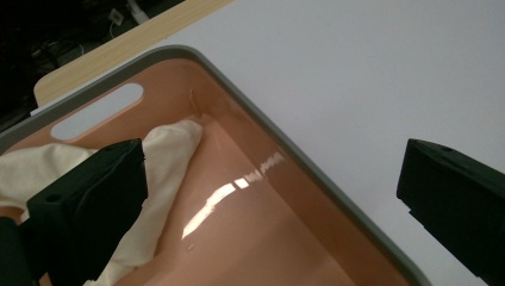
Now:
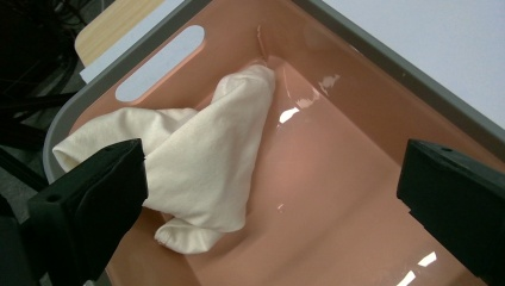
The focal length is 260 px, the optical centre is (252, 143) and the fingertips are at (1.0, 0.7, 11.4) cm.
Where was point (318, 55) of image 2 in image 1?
[238, 118]
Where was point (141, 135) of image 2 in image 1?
[64, 168]
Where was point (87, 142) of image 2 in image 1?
[6, 169]
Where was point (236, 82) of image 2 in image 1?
[161, 132]
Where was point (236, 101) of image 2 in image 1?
[155, 147]
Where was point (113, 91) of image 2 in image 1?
[50, 128]
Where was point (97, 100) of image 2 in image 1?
[29, 134]
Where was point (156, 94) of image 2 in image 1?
[93, 136]
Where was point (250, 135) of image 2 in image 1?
[170, 177]
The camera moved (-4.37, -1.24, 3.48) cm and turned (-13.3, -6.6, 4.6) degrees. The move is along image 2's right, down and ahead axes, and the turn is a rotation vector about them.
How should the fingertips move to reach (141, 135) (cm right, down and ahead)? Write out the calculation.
Match in image 1: (64, 168)
Lens distortion: small
With the camera's turn undone = (64, 168) rotated by (13.3, 6.6, -4.6) degrees = (107, 121)
Disparity in x = 107 - 141 = -34 px
Pixels from centre = 107 - 252 = -145 px
Depth = (focal length * move right - pixels from centre * move ahead) / disparity = (260 * (-4.37) - (-145) * 3.48) / (-34) = (-1136.2 - (-504.6)) / (-34) = -631.6 / (-34) = 18.6 cm
Right of the camera = (x - centre x) * depth / focal length = (141 - 252) * 18.6 / 260 = -7.9 cm
Down from the camera = (y - centre y) * depth / focal length = (135 - 143) * 18.6 / 260 = -0.6 cm
Offset = (right, down, depth) - fingertips = (-7.9, -0.6, 18.6) - (1.0, 0.7, 11.4) = (-8.9, -1.3, 7.2) cm
Would closing now pinch that exact spot? no
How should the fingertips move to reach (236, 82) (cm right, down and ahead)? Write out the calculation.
Match in image 1: (161, 132)
Lens distortion: small
With the camera's turn undone = (161, 132) rotated by (13.3, 6.6, -4.6) degrees = (188, 78)
Disparity in x = 188 - 236 = -48 px
Pixels from centre = 188 - 252 = -64 px
Depth = (focal length * move right - pixels from centre * move ahead) / disparity = (260 * (-4.37) - (-64) * 3.48) / (-48) = (-1136.2 - (-222.72)) / (-48) = -913.48 / (-48) = 19.0 cm
Right of the camera = (x - centre x) * depth / focal length = (236 - 252) * 19.0 / 260 = -1.2 cm
Down from the camera = (y - centre y) * depth / focal length = (82 - 143) * 19.0 / 260 = -4.5 cm
Offset = (right, down, depth) - fingertips = (-1.2, -4.5, 19.0) - (1.0, 0.7, 11.4) = (-2.2, -5.2, 7.6) cm
Would closing now pinch that exact spot? no
